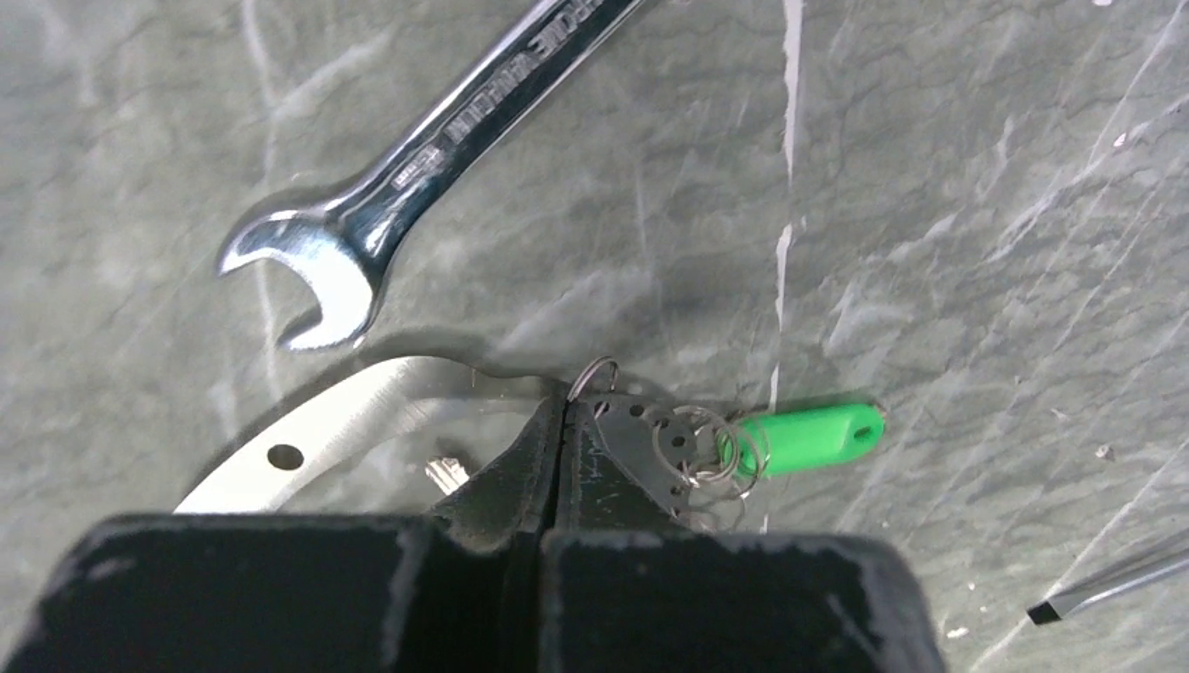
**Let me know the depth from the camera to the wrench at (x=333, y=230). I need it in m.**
0.134 m

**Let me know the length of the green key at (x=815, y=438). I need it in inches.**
1.7 in

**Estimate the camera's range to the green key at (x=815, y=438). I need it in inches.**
6.9 in

